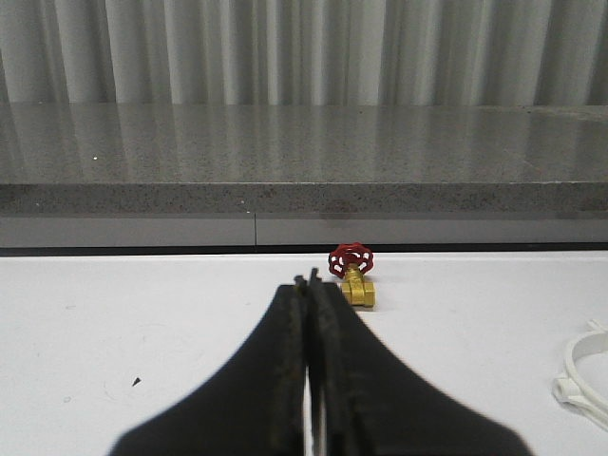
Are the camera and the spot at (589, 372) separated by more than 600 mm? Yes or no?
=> no
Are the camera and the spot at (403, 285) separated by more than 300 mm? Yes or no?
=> yes
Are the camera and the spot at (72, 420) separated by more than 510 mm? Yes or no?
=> no
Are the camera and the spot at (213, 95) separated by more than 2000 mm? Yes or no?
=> no
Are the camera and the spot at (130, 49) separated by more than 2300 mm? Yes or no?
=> no
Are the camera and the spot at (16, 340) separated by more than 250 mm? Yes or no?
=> yes
